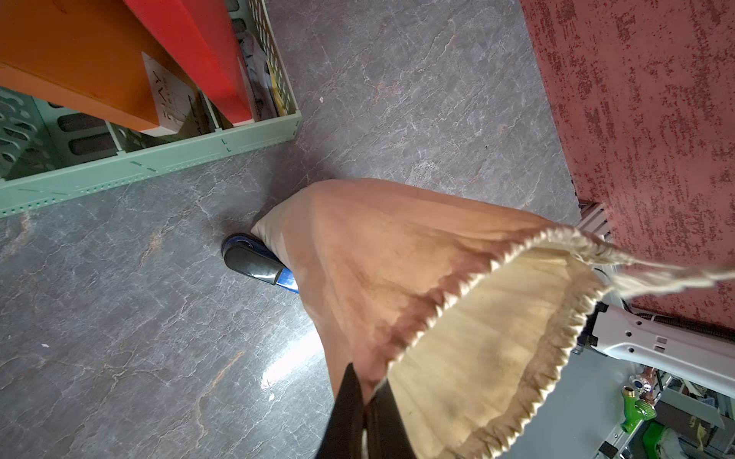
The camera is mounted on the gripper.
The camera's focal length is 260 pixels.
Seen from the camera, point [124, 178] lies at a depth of 278 mm.
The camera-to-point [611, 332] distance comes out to 349 mm.
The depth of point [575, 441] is 597 mm.
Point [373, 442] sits 65 mm from the camera.
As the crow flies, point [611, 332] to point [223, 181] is 549 mm.
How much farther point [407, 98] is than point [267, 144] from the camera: 79 mm.
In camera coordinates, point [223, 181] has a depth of 331 mm.
